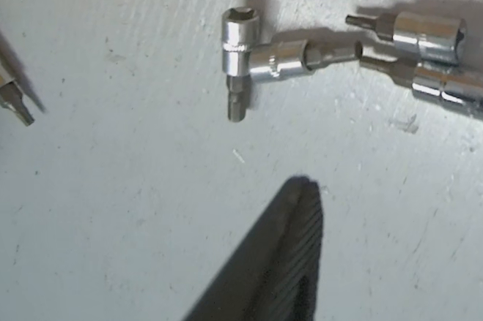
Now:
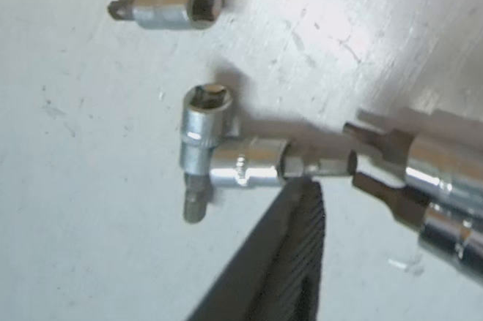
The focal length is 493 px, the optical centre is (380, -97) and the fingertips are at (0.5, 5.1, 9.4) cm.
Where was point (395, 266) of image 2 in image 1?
[397, 129]
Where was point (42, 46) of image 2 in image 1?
[103, 4]
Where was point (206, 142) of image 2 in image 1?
[243, 47]
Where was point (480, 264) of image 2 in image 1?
[460, 96]
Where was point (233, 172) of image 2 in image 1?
[267, 68]
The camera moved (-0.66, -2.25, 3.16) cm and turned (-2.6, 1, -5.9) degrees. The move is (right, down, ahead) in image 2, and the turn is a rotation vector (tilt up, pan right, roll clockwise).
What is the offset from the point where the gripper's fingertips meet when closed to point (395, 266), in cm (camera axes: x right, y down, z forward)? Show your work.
Same point in image 1: (397, 129)
Lens distortion: small
Corrected for the turn = (397, 129) rotated by (2.6, -1, 5.9) degrees = (366, 103)
Shift in y = 103 - 266 = -163 px
Pixels from centre = 103 - (-97) = 200 px
Depth = (focal length * move down - pixels from centre * move ahead) / shift = (493 * (-2.25) - 200 * 3.16) / (-163) = (-1109.25 - 632) / (-163) = -1741.25 / (-163) = 10.7 cm
Right of the camera ≈ 0.3 cm
Down from the camera ≈ 7.4 cm
Offset = (right, down, depth) - fingertips = (0.3, 7.4, 10.7) - (0.5, 5.1, 9.4) = (-0.2, 2.3, 1.3) cm
Would closing now pinch that exact spot? no
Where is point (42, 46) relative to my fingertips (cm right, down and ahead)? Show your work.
Same point in image 1: (103, 4)
Lens distortion: small
Corrected for the turn = (103, 4) rotated by (2.6, -1, 5.9) degrees = (86, -48)
Shift in y = -48 - 46 = -94 px
Pixels from centre = -48 - (-97) = 49 px
Depth = (focal length * move down - pixels from centre * move ahead) / shift = (493 * (-2.25) - 49 * 3.16) / (-94) = (-1109.25 - 154.84) / (-94) = -1264.09 / (-94) = 13.4 cm
Right of the camera ≈ -9.2 cm
Down from the camera ≈ 3.6 cm
Offset = (right, down, depth) - fingertips = (-9.2, 3.6, 13.4) - (0.5, 5.1, 9.4) = (-9.7, -1.5, 4.0) cm
Would closing now pinch that exact spot? no
